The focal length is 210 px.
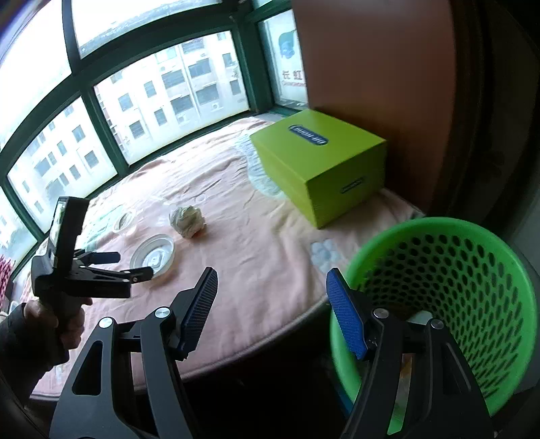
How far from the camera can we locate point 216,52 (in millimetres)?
589

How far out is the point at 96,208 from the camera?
1.740 ft

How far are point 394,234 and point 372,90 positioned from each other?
8.09 inches

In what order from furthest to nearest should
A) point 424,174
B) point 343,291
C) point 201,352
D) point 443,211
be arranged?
point 443,211 > point 424,174 > point 201,352 > point 343,291

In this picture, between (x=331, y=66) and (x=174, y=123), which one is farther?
(x=174, y=123)

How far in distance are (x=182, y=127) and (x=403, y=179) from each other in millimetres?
766

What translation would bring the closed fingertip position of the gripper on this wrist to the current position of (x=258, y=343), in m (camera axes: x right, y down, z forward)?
(-0.015, 0.094, 0.061)

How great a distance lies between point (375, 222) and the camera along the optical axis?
0.268m

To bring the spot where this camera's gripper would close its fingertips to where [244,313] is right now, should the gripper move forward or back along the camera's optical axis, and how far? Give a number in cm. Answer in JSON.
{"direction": "forward", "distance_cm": 8.9}

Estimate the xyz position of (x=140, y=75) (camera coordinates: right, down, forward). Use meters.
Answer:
(-0.470, -0.511, 0.500)

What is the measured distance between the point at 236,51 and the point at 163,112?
37.0 cm

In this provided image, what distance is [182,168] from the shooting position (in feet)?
1.770

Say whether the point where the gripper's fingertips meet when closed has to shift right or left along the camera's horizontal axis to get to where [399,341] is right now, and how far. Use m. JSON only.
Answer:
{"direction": "right", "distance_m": 0.045}

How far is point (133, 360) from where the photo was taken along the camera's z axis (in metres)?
0.180

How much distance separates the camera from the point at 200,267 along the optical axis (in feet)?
0.917

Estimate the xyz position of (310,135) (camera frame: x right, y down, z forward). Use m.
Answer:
(0.059, -0.126, 0.297)

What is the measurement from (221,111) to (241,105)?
0.087 m

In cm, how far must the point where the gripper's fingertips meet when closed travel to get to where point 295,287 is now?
11.1

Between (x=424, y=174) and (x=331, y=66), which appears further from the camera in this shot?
(x=331, y=66)

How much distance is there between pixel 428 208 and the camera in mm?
248

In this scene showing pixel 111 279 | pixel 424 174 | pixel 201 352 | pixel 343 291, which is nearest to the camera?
pixel 343 291

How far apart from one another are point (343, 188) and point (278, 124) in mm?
190

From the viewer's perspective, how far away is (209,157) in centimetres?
55.2

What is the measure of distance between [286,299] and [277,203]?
0.170 m

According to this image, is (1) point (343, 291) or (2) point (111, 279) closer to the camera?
(1) point (343, 291)

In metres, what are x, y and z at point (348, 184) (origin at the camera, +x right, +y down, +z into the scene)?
(0.101, -0.045, 0.258)

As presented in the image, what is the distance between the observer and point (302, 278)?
0.773 ft
